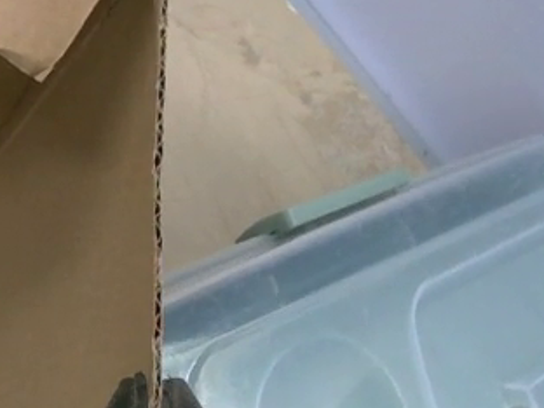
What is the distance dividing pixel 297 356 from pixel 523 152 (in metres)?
0.181

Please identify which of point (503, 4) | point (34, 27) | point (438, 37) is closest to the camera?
point (34, 27)

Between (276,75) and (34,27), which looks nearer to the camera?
(34,27)

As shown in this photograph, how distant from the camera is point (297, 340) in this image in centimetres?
25.5

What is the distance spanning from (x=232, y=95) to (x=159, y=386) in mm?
443

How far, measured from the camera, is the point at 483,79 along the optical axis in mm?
613

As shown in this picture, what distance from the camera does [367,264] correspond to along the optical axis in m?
0.291

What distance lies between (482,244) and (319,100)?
0.297m

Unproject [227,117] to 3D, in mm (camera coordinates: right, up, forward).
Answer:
(-33, 61, 542)

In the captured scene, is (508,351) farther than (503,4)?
No

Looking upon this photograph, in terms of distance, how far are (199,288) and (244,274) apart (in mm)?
19

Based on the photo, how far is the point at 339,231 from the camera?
29.7 cm

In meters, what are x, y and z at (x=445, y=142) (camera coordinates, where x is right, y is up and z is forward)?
(0.141, 0.051, 0.657)

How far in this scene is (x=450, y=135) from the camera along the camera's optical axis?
0.656m

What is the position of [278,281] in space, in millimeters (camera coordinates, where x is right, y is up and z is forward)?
(1, -27, 269)

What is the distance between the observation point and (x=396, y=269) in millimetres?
293

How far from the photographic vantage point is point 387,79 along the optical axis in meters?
0.648

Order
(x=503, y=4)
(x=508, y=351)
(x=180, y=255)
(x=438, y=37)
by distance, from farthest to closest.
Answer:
(x=438, y=37), (x=503, y=4), (x=180, y=255), (x=508, y=351)

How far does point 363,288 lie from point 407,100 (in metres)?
0.396

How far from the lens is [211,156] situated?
523 millimetres

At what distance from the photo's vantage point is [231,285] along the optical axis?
26.0 cm

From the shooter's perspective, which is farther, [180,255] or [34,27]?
[180,255]

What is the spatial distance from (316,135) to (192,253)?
152mm
